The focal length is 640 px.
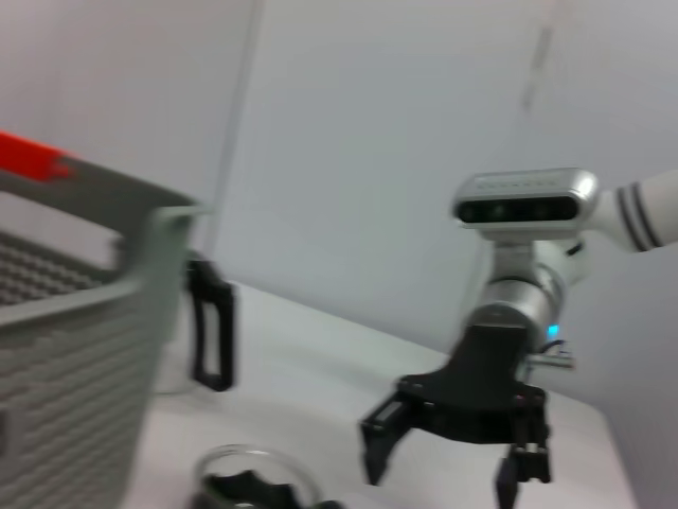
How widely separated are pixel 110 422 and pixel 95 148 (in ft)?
1.300

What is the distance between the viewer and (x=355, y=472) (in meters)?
0.514

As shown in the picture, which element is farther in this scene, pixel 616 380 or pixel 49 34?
pixel 616 380

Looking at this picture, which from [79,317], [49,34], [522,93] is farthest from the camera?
[522,93]

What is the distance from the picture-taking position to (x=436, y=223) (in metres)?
0.903

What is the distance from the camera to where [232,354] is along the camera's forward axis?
542 mm

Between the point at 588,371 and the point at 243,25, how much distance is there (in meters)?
0.657

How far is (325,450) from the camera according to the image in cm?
53.6

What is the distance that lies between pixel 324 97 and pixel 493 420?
620 millimetres

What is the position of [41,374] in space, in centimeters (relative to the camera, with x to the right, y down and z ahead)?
(-12.1, 4.8, 27.1)

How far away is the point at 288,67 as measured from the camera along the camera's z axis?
90.7cm

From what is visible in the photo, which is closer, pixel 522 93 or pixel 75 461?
pixel 75 461

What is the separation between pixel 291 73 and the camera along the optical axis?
0.908m

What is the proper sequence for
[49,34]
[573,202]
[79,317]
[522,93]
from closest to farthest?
[79,317], [573,202], [49,34], [522,93]

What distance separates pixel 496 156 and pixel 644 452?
0.446 meters

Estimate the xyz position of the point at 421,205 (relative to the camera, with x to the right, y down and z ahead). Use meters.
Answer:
(0.124, -0.075, 0.903)

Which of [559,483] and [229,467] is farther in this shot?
[559,483]

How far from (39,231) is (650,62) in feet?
2.418

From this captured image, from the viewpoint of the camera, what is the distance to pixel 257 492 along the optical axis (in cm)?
40.7

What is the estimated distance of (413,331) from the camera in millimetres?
938

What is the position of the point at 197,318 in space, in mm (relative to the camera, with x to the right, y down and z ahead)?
(-115, 51, 551)

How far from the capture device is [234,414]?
0.556m

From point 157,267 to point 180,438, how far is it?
22.0cm
